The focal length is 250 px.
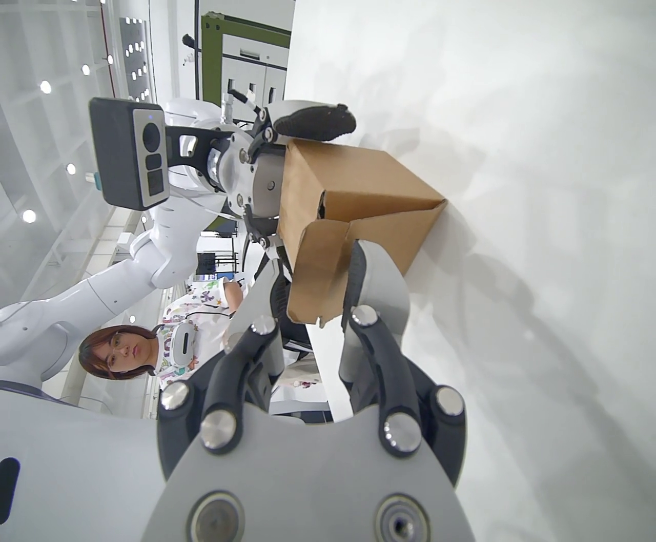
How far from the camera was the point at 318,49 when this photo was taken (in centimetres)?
30.7

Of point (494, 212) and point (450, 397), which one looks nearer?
point (450, 397)

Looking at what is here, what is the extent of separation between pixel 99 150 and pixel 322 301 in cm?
16.4

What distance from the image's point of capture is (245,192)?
20.9 cm

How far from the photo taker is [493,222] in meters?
0.119

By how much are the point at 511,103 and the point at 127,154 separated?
0.680ft

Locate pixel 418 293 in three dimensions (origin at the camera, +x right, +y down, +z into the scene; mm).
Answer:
(69, 27, 173)

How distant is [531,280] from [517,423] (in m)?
0.071

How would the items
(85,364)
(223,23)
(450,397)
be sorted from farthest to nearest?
(85,364) > (223,23) > (450,397)

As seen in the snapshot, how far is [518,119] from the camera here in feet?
0.342

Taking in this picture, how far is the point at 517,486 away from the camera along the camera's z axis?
0.106 meters

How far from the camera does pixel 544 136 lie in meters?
0.095

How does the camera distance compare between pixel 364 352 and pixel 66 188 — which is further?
pixel 66 188

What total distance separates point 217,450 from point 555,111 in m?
0.161

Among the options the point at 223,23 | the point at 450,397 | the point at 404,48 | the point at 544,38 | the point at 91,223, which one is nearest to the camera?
the point at 450,397

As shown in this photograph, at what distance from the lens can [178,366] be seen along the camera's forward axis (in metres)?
0.819

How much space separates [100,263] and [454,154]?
20.087ft

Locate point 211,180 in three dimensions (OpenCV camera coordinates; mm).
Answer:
(-112, -76, 242)

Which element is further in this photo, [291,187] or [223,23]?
[223,23]

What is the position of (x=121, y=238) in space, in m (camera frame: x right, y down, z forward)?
(-3.857, -0.328, 4.516)

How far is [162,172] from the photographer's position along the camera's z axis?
0.168m

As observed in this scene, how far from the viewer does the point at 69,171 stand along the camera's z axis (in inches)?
162.37

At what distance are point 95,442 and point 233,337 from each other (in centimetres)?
43.4
